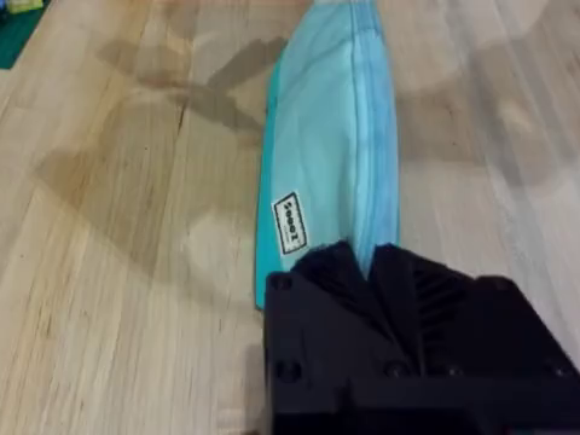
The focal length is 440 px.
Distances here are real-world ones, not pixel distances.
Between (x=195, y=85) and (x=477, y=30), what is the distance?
10.38 inches

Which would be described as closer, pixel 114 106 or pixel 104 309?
pixel 104 309

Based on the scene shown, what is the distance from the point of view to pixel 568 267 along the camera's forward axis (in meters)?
0.29

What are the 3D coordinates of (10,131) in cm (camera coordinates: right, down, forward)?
(-20.9, -6.5, 31.6)

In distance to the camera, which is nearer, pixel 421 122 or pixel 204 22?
pixel 421 122

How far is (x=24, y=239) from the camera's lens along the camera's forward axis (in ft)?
0.89

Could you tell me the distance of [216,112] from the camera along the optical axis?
1.117ft

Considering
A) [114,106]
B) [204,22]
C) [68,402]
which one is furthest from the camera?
[204,22]

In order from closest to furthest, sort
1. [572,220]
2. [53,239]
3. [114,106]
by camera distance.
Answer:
1. [53,239]
2. [572,220]
3. [114,106]

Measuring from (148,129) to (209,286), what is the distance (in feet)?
0.45

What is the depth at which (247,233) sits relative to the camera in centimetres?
28.6

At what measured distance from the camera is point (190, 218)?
28.8cm

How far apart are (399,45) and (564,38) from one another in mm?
154

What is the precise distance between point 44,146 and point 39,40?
0.12 metres

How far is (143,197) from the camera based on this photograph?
29.4 cm

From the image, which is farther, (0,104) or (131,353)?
(0,104)

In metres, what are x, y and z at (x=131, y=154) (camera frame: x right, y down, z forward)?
(-0.115, -0.046, 0.313)

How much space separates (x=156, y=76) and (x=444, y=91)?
23.6cm

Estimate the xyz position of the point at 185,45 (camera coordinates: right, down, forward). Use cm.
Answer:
(-9.1, -15.0, 37.9)

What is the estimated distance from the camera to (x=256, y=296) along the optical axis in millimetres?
249

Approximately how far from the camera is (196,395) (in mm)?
231

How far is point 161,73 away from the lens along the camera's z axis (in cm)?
35.9

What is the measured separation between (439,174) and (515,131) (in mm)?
81
